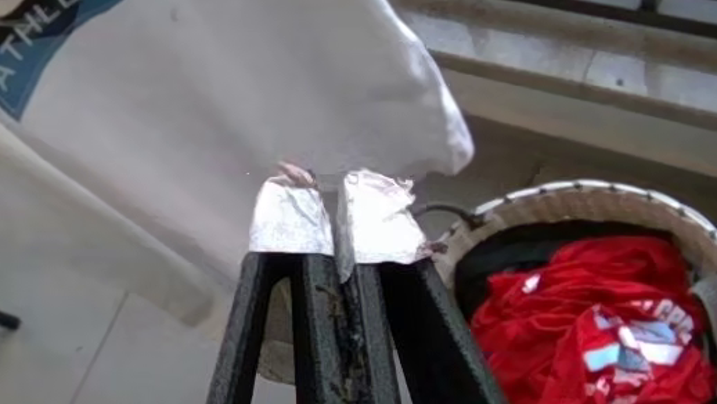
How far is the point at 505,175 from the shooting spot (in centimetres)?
141.0

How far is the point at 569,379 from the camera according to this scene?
93.5cm

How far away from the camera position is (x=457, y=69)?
1.292 m

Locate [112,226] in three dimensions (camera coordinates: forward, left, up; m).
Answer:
(0.636, 0.179, -0.017)

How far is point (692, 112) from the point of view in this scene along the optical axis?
113.1 cm

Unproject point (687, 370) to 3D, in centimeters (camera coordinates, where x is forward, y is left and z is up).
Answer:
(92.3, -32.3, -16.7)

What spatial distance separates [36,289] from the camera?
1.595 metres

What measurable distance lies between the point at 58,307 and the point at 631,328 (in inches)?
40.34

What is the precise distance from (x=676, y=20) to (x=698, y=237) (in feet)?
0.948

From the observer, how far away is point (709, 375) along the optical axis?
932mm

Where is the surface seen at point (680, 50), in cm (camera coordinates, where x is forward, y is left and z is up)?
(115.2, -38.9, 18.5)

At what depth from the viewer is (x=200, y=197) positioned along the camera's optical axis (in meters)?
0.679

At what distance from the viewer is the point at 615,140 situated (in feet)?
4.361

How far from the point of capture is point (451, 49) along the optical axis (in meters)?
1.272
